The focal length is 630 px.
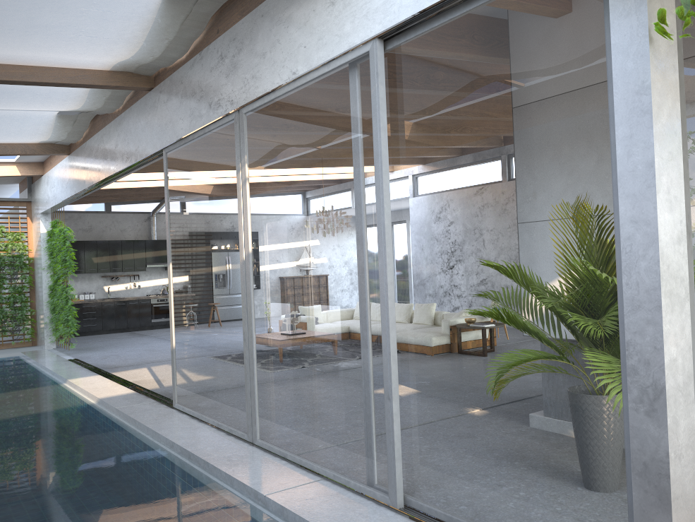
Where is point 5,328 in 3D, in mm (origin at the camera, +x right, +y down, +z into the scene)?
(-7021, 1392, 12826)

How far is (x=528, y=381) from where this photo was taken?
293 centimetres

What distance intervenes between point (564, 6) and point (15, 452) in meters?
5.38

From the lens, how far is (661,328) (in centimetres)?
231

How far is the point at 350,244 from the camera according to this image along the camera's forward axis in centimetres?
391

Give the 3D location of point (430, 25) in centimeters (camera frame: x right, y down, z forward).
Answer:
(45, -127, 338)

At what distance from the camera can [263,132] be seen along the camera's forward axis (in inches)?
189

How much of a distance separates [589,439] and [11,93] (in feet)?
22.6

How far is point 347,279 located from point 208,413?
8.66ft

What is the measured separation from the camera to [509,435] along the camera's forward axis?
3031mm

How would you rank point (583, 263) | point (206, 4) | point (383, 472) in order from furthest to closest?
point (206, 4) → point (383, 472) → point (583, 263)

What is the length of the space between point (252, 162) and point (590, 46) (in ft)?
9.61

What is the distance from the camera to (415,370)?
11.7 ft

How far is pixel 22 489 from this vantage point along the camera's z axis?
4.42 m

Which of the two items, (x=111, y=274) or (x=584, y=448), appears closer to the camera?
(x=584, y=448)

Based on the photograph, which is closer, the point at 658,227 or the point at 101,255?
the point at 658,227

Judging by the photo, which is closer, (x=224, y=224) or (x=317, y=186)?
(x=317, y=186)

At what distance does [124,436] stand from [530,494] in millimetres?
4063

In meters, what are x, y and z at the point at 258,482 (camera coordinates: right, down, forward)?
(-0.59, 1.48, 4.18)

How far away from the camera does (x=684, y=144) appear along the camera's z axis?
247 centimetres

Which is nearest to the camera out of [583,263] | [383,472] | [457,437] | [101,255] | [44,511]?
[583,263]

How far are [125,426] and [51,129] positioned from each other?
16.5ft

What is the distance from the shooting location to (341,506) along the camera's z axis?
3.70 meters
